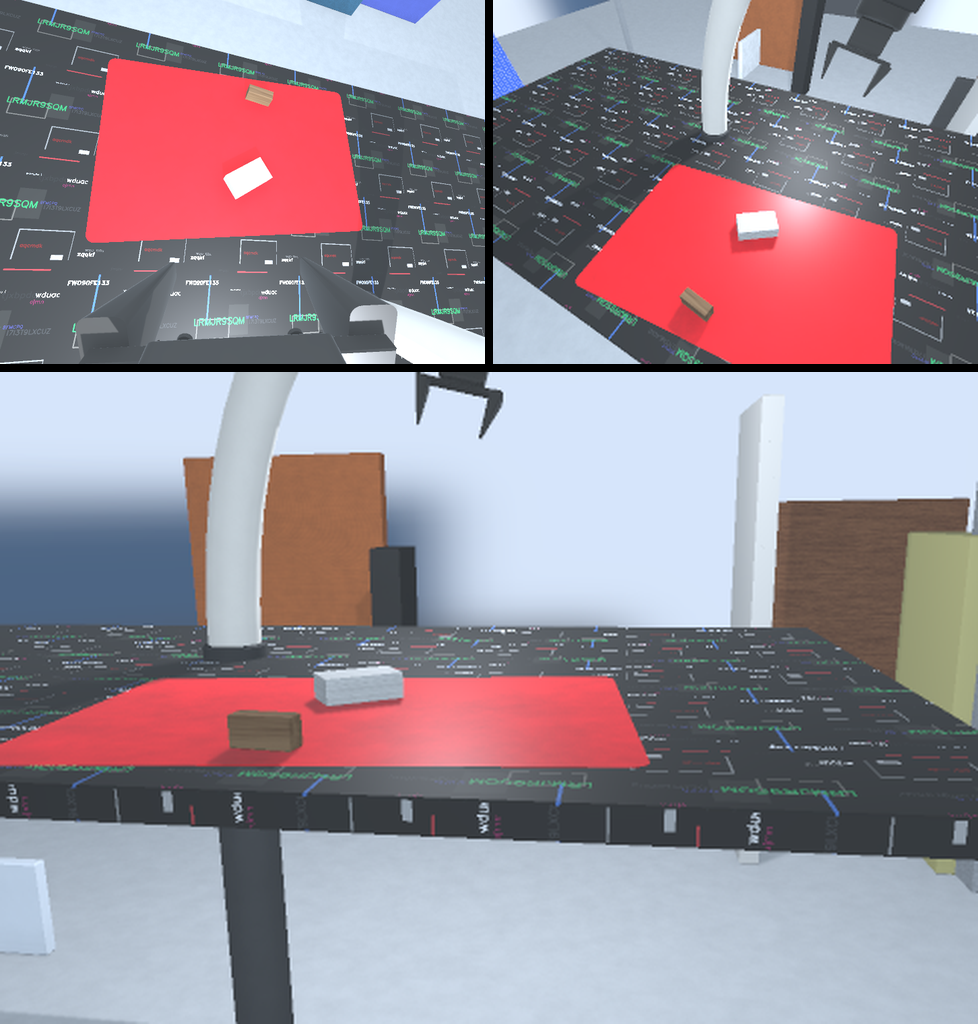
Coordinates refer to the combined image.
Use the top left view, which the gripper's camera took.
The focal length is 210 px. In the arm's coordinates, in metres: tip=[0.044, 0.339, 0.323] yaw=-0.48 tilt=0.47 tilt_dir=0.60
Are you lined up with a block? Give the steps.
Block: at (247, 177)
Where the gripper would land: (201, 245)
Gap right in the image ≈ 0.087 m
Gap up in the image ≈ 0.130 m
Image right, in the arm's axes = (cos(yaw), sin(yaw)) = (cos(-0.48), sin(-0.48)) = (0.887, -0.462)
Image up, in the arm's axes = (-sin(yaw), cos(yaw)) = (0.462, 0.887)
Move = gap right × image right + gap up × image up = 0.087 × (0.887, -0.462) + 0.130 × (0.462, 0.887) = (0.137, 0.075) m
Goal = tip + move = (0.044, 0.339) + (0.137, 0.075) = (0.181, 0.414) m
Length of the move = √(0.137² + 0.075²) = 0.156 m
Lined up (within 0.02 m)? 0.156 ≥ 0.02, so no
